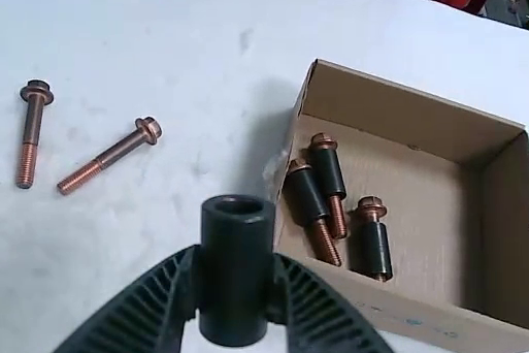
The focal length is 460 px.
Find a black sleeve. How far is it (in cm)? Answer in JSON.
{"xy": [236, 249], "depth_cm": 12.2}
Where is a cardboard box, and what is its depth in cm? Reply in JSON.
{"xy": [502, 218], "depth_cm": 30.9}
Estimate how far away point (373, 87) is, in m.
0.315
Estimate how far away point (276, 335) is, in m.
0.262
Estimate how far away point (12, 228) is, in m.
0.265
